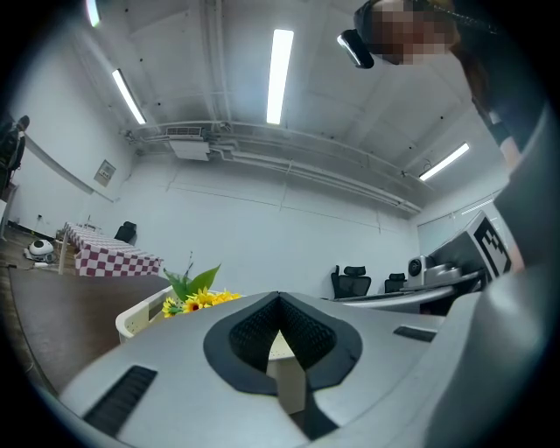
From the lens, point (375, 227) is about 2.75 meters away.
In this image, the depth of point (185, 195) is roughly 2.36 meters.
Between point (344, 152) and point (291, 282), the nearer to the camera turns out to be point (291, 282).
Measured in 3D, the distance from point (286, 219) to point (266, 224) is 0.39 meters.
The distance from point (185, 195) to point (375, 227) is 4.31 meters.
Of point (266, 224) and point (385, 222), the one farther from the camera is point (385, 222).
Point (344, 152) and point (385, 222) sit about 2.02 meters from each other.
Point (286, 219) lies at roughly 2.49 meters from the camera.
